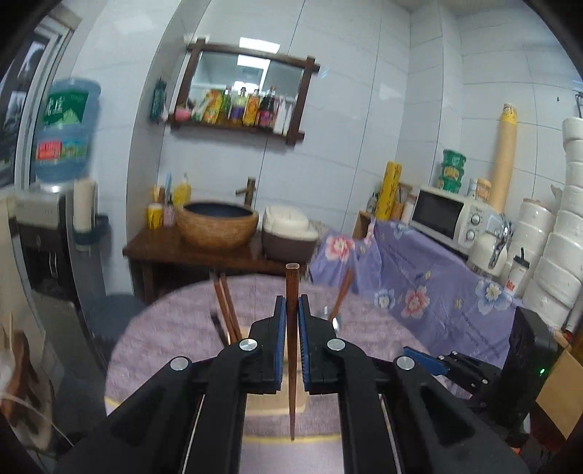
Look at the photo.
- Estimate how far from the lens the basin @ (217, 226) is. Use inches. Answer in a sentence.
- The depth is 32.4 inches.
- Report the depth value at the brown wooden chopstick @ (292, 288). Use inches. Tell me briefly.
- Looks like 4.6 inches.
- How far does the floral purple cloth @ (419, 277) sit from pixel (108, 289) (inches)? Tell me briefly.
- Close to 58.0 inches.
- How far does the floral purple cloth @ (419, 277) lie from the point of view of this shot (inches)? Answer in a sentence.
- I'd say 34.7 inches.
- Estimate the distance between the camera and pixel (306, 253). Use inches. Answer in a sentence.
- The camera is 36.3 inches from pixel (306, 253).
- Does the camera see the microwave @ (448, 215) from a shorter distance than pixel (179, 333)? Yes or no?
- no
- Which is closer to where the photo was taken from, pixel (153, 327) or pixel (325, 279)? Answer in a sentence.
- That would be pixel (153, 327).
